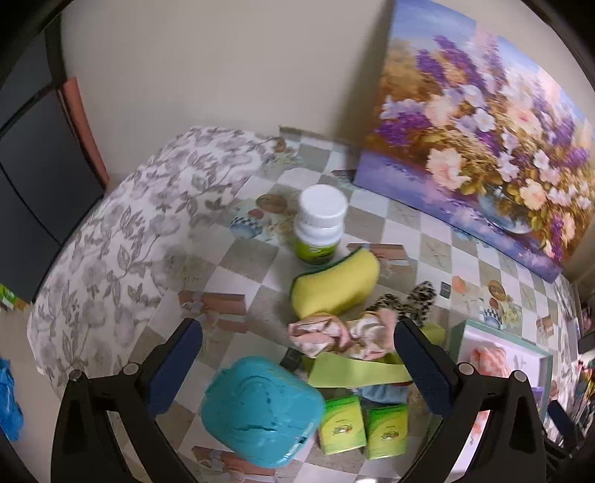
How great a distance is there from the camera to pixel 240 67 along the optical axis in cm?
38.0

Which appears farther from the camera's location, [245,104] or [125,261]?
[245,104]

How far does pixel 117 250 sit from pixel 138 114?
0.635 metres

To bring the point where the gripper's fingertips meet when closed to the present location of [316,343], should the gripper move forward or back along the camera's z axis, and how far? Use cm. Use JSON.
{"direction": "forward", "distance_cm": 7.2}

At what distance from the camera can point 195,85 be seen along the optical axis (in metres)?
0.441

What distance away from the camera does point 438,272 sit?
0.305 m

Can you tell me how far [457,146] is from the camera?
0.274 m

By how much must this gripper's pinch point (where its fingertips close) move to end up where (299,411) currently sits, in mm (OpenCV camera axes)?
(3, 81, 9)

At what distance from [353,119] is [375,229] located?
0.822 feet

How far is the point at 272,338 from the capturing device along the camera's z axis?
0.251 metres

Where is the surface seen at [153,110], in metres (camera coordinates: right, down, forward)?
(-0.478, -0.486, 0.535)

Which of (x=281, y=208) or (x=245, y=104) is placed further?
(x=245, y=104)

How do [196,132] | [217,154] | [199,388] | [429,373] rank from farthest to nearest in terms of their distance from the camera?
[196,132]
[217,154]
[199,388]
[429,373]

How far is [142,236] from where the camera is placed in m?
0.320

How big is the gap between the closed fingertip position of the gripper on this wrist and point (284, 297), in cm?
15.1

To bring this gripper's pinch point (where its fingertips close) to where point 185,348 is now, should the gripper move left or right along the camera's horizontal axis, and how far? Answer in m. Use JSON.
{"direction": "left", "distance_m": 0.049}

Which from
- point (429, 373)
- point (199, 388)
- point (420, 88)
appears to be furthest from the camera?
point (420, 88)

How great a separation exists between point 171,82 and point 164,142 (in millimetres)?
239

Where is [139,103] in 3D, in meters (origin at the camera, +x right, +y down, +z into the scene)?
(-0.552, -0.535, 0.524)

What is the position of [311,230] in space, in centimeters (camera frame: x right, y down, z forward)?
(1.5, -2.6, 24.0)

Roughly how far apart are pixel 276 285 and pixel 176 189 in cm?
27.8

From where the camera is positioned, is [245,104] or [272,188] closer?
[272,188]

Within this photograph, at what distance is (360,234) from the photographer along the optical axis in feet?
1.104

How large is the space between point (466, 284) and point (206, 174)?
511 mm

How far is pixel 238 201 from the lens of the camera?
0.364m

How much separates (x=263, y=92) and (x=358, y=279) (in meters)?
0.459

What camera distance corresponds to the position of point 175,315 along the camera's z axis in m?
0.256
